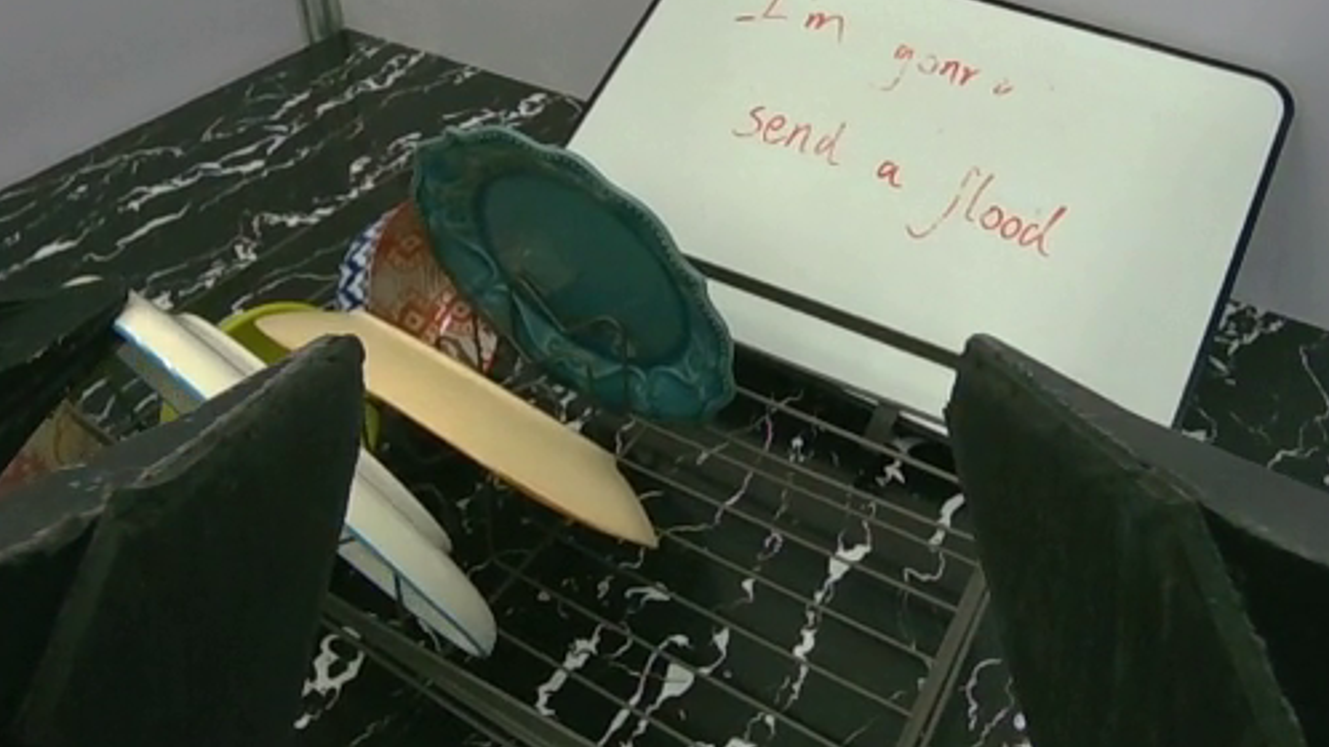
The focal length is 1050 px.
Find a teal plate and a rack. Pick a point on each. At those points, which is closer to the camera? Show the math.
Teal plate: pixel (569, 268), depth ~ 56.3 cm
Rack: pixel (863, 636), depth ~ 50.1 cm
Comparison: 50.1 < 56.3
Answer: rack
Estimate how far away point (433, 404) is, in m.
0.38
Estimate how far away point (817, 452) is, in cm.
60.1
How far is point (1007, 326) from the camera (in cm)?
59.9
